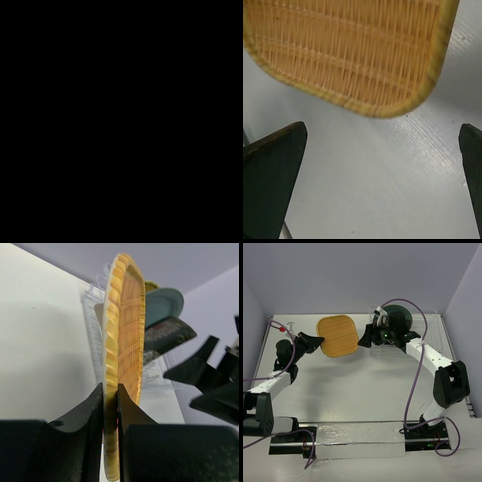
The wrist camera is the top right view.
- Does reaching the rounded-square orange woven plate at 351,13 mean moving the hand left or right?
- Left.
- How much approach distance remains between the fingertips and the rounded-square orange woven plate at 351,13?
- 9.2 centimetres.
